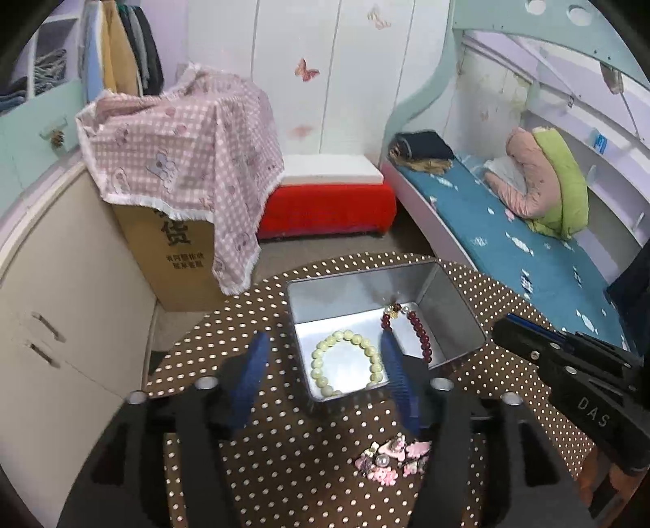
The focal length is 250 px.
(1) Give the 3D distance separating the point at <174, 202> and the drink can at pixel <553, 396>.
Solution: Not in view.
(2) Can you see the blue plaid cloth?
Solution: No.
(3) Give the pixel coordinates of the silver tin box.
Solution: <459, 308>
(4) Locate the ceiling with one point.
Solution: Not in the image.
(5) Is the point at <523, 288> nearer to the camera than the point at <282, 436>, or the other way round?
Solution: The point at <282, 436>.
(6) how far away is the dotted round table at pixel <284, 446> from the camera in this shot
Solution: 163 millimetres.
(7) Estimate the distance that separates the point at <357, 59> and the point at <332, 102>.
Solution: 292 millimetres.
